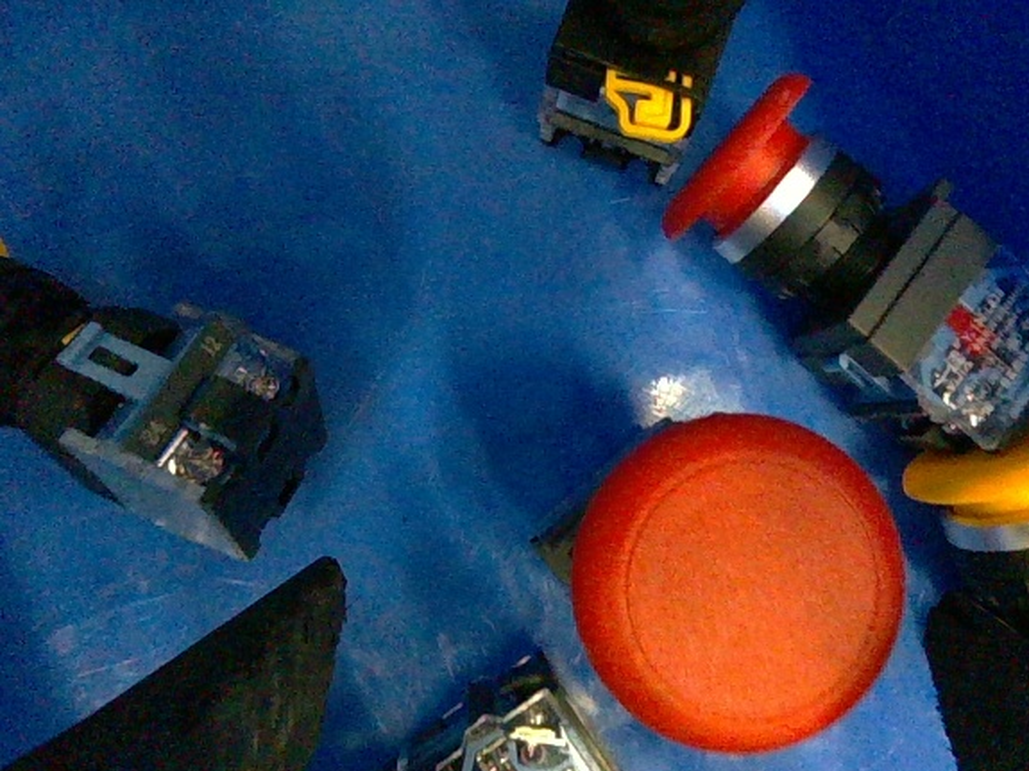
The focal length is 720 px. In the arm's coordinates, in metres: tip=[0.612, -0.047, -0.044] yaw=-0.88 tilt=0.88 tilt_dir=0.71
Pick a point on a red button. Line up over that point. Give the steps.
Red button: at (738, 576)
Where the gripper would land: (634, 589)
Error right in the image ≈ 0.009 m
Error up in the image ≈ -0.002 m
Image right, in the arm's axes = (cos(yaw), sin(yaw)) = (cos(-0.88), sin(-0.88)) = (0.637, -0.771)
Image up, in the arm's axes = (-sin(yaw), cos(yaw)) = (0.771, 0.637)
Move = error right × image right + error up × image up = 0.009 × (0.637, -0.771) + (-0.002) × (0.771, 0.637) = (0.004, -0.008) m
Goal = tip + move = (0.612, -0.047) + (0.004, -0.008) = (0.616, -0.055) m
Length of the move = √(0.004² + (-0.008)²) = 0.009 m
Lined up before the move (within 0.02 m)? 0.009 < 0.02, so yes
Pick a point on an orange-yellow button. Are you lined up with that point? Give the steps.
Orange-yellow button: at (1011, 469)
Where the gripper would land: (634, 589)
Error right in the image ≈ 0.069 m
Error up in the image ≈ 0.024 m
Image right, in the arm's axes = (cos(yaw), sin(yaw)) = (cos(-0.88), sin(-0.88)) = (0.637, -0.771)
Image up, in the arm's axes = (-sin(yaw), cos(yaw)) = (0.771, 0.637)
Move = error right × image right + error up × image up = 0.069 × (0.637, -0.771) + 0.024 × (0.771, 0.637) = (0.062, -0.038) m
Goal = tip + move = (0.612, -0.047) + (0.062, -0.038) = (0.674, -0.085) m
Length of the move = √(0.062² + (-0.038)²) = 0.073 m
Lined up (within 0.02 m)? 0.073 ≥ 0.02, so no
